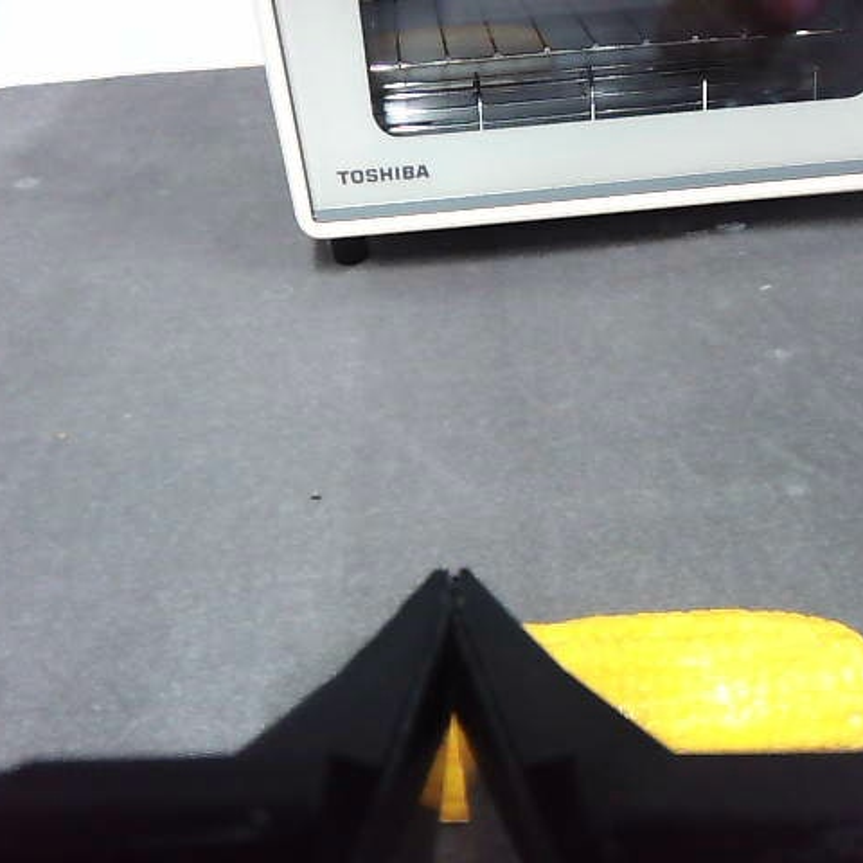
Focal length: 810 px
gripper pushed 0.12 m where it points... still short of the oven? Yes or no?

yes

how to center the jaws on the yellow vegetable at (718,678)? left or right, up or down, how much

0.056 m right / 0.040 m down

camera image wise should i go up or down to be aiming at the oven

up

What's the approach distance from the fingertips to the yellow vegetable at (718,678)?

0.041 m

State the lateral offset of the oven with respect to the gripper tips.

0.010 m left

